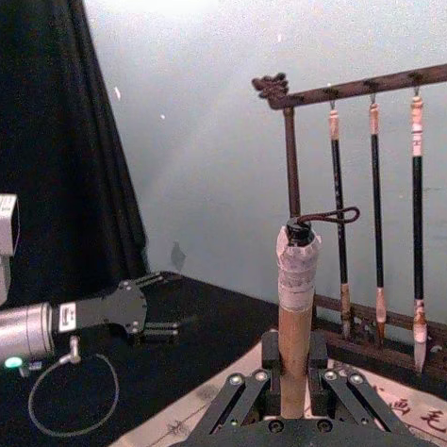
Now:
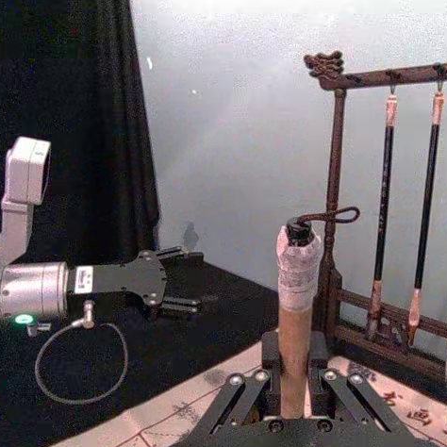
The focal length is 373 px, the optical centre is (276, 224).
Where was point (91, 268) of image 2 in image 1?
[73, 304]
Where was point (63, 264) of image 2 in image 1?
[46, 304]
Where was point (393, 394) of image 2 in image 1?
[375, 387]
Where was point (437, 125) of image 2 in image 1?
[375, 135]
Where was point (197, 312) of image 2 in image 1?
[178, 334]
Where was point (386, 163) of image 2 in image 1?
[336, 173]
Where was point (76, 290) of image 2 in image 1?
[61, 328]
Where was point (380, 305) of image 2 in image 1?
[350, 305]
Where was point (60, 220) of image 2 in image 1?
[48, 255]
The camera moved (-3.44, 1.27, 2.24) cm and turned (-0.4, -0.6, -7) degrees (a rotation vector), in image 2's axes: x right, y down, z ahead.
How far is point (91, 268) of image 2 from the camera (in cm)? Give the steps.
Same point in image 1: (73, 304)
Lens distortion: small
Corrected for the turn = (73, 304) rotated by (0.4, 0.6, 7) degrees = (70, 276)
Disparity in x = 70 - 91 = -21 px
Pixels from centre = 70 - 276 = -206 px
Depth = (focal length * move right - pixels from centre * move ahead) / disparity = (373 * (-3.44) - (-206) * 2.24) / (-21) = (-1283.12 - (-461.44)) / (-21) = -821.68 / (-21) = 39.1 cm
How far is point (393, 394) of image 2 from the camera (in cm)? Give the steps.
Same point in image 1: (375, 387)
Lens distortion: small
Corrected for the turn = (375, 387) rotated by (0.4, 0.6, 7) degrees = (358, 395)
Disparity in x = 358 - 393 = -35 px
Pixels from centre = 358 - 276 = 82 px
Depth = (focal length * move right - pixels from centre * move ahead) / disparity = (373 * (-3.44) - 82 * 2.24) / (-35) = (-1283.12 - 183.68) / (-35) = -1466.8 / (-35) = 41.9 cm
